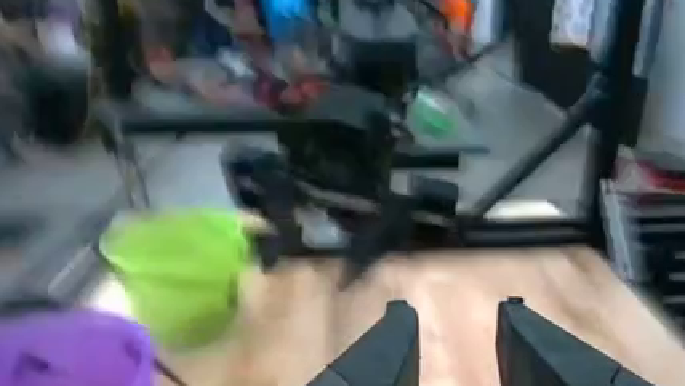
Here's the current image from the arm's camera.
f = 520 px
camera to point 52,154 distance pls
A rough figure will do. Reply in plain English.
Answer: Seen from the camera, point 52,154 lies at a depth of 413 cm.
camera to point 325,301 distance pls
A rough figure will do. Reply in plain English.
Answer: Seen from the camera, point 325,301 lies at a depth of 65 cm.
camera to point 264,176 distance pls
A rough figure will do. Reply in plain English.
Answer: Seen from the camera, point 264,176 lies at a depth of 41 cm.
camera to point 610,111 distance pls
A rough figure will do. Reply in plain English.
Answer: Seen from the camera, point 610,111 lies at a depth of 70 cm.
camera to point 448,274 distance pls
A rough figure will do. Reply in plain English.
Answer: Seen from the camera, point 448,274 lies at a depth of 69 cm.
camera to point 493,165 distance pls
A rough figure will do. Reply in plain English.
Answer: Seen from the camera, point 493,165 lies at a depth of 103 cm.
